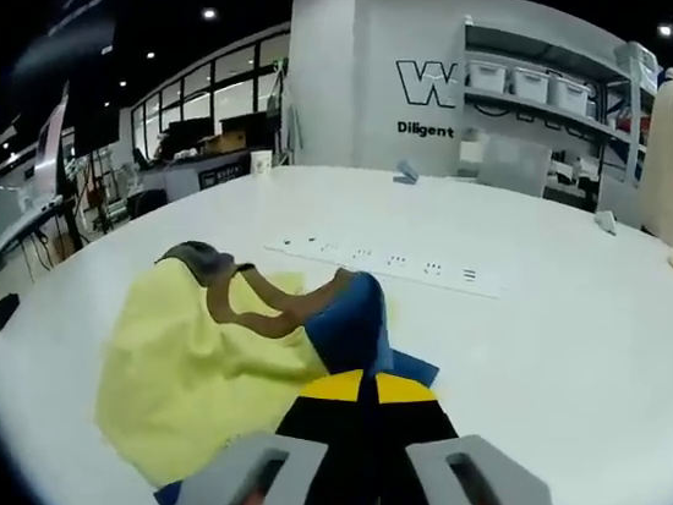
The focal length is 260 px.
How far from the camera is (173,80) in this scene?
3.641 meters

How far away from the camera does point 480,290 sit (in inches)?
9.31

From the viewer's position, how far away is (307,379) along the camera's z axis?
0.137 m

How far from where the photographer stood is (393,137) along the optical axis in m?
2.302

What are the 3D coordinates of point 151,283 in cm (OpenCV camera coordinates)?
(-14.3, 2.3, 16.0)

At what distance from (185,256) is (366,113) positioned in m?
2.546

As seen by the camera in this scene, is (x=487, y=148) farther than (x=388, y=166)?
No

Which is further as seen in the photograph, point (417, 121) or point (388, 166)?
point (388, 166)

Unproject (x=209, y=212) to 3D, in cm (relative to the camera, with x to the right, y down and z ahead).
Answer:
(-26.9, -8.5, 49.5)

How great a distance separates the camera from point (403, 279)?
26.3 cm

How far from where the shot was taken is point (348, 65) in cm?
190.7

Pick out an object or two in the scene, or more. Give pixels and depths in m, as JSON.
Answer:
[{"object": "blue cloth", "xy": [351, 323], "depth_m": 0.139}]

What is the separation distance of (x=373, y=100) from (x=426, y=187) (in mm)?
2063

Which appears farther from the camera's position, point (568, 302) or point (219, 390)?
point (568, 302)

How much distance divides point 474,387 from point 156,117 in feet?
21.654

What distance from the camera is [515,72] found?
115.0cm

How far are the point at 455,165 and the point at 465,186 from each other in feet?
3.849

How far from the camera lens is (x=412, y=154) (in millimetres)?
2294
